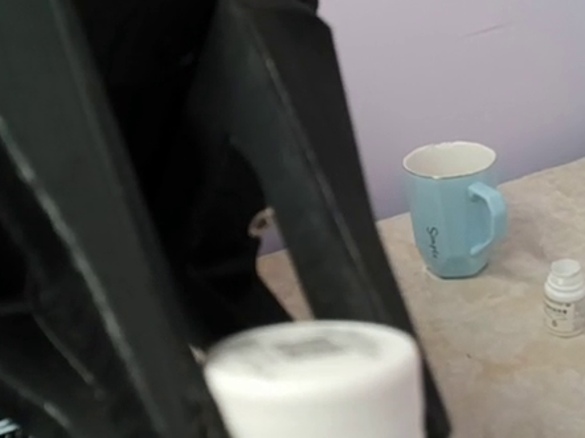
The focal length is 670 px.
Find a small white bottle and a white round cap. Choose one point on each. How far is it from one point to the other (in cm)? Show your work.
Small white bottle: at (564, 286), depth ≈ 50.3 cm
White round cap: at (320, 400), depth ≈ 6.4 cm
Difference in the image plane ≈ 20.2 cm
Depth difference = 50.3 − 6.4 = 43.9 cm
Total distance = √(difference in the image plane² + depth difference²) = √(20.2² + 43.9²) = 48.3 cm
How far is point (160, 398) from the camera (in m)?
0.066
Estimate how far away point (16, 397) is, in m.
0.086
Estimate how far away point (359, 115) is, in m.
0.757
